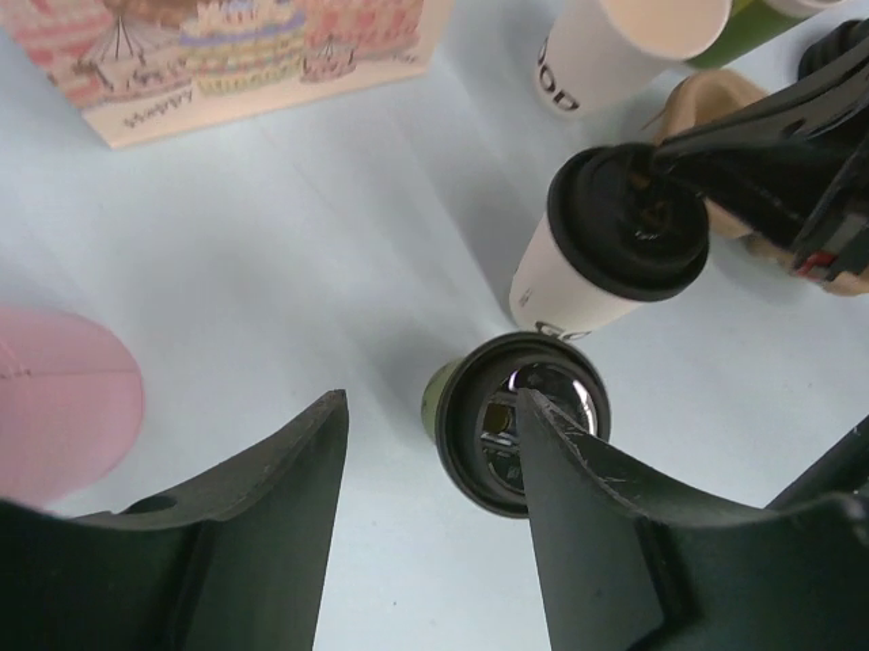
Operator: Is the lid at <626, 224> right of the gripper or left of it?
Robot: right
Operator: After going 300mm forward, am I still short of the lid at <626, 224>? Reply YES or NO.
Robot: NO
